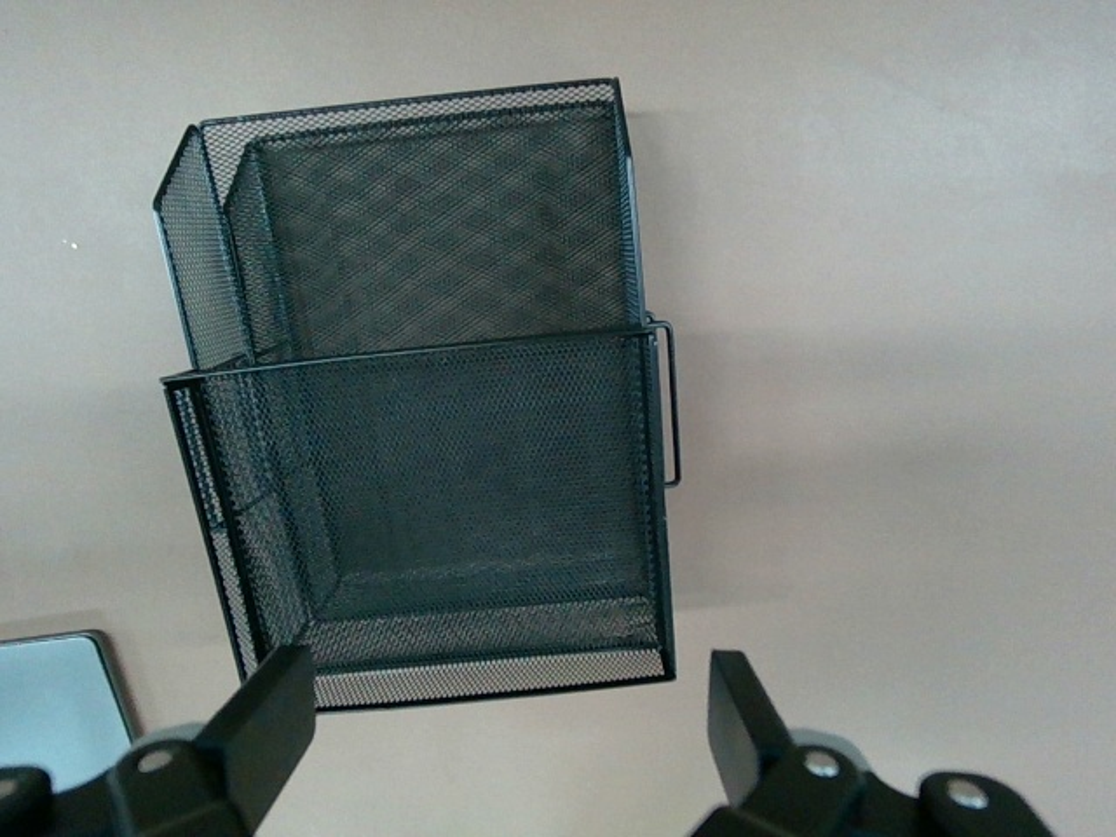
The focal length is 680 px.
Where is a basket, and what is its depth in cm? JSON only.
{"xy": [415, 414], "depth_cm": 49.3}
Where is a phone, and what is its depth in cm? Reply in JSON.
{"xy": [67, 724], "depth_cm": 56.1}
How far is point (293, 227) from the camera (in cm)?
46.2
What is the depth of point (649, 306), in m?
0.478
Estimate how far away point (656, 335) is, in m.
0.336
